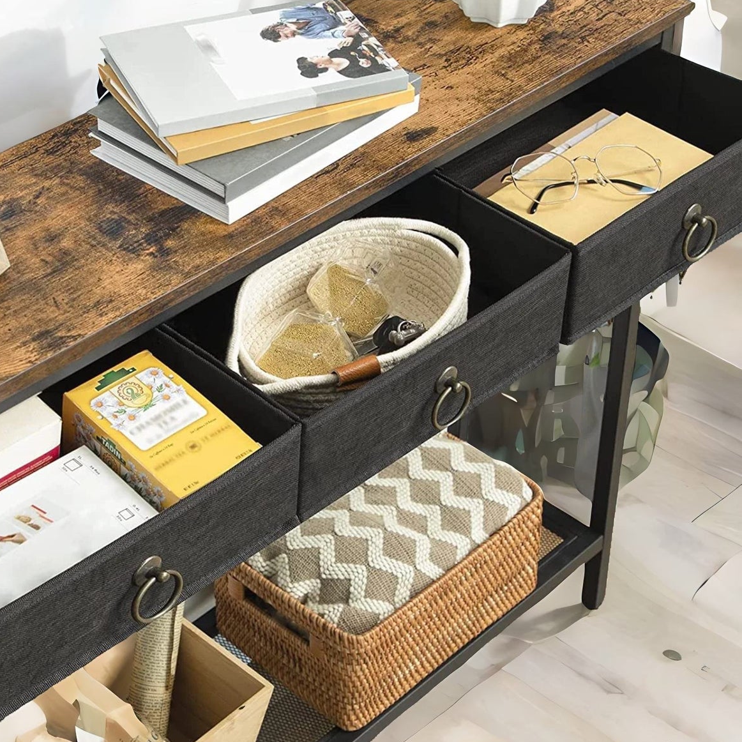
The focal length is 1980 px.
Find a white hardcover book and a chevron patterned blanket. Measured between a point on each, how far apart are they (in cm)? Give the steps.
White hardcover book: pixel (255, 192), depth: about 168.1 cm
Chevron patterned blanket: pixel (395, 532), depth: about 204.4 cm
Offset across the image: about 36.2 cm
Depth offset = 204.4 - 168.1 = 36.3 cm
Total distance = sqrt(offset across the image^2 + depth offset^2) = sqrt(36.2^2 + 36.3^2) = 51.3 cm
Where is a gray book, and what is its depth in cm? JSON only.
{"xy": [241, 166], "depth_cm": 167.1}
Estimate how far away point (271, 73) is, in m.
1.723
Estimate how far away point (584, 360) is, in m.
2.425
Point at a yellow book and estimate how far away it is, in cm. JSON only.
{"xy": [256, 128], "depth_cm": 168.5}
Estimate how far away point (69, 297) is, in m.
1.613
